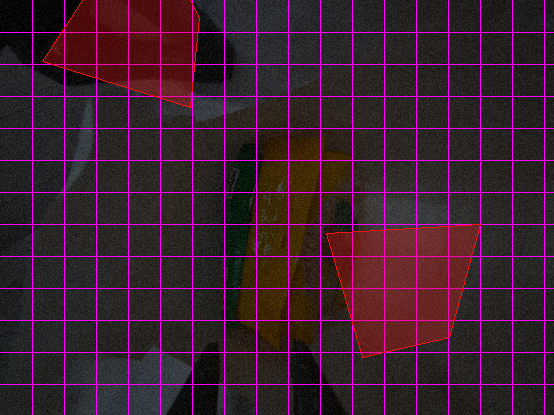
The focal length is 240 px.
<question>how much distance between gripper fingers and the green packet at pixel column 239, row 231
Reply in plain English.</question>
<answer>It measures 8.7 cm.</answer>
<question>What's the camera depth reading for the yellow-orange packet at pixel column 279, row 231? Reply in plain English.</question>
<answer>Depth: 15.8 cm.</answer>
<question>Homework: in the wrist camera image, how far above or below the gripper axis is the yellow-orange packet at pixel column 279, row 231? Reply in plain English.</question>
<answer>About 1.0 cm up.</answer>
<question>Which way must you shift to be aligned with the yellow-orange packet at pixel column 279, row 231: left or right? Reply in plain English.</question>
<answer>I'd say right.</answer>
